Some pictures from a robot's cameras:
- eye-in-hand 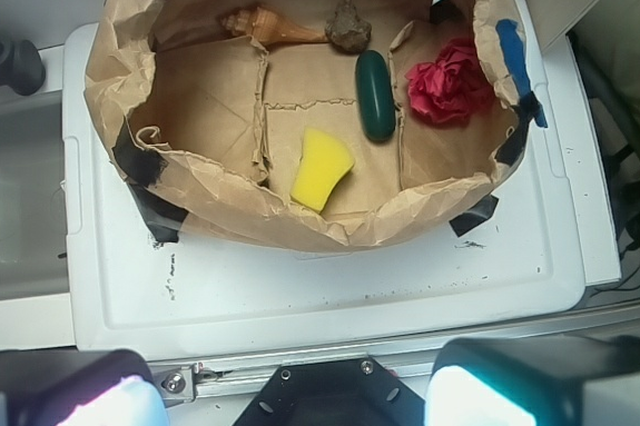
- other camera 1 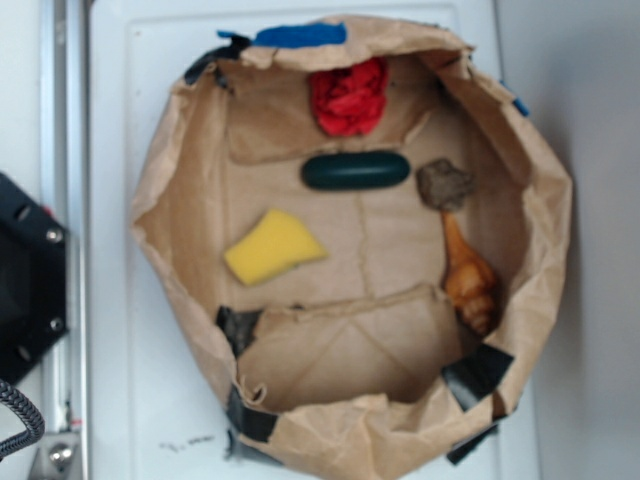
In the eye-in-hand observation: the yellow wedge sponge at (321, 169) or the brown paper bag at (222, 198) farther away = The yellow wedge sponge
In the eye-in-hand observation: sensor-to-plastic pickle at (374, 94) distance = 277 mm
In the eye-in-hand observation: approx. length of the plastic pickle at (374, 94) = 75 mm
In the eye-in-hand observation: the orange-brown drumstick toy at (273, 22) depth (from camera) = 282 mm
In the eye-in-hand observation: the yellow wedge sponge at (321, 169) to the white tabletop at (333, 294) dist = 95 mm
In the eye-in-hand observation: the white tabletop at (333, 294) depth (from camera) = 283 mm
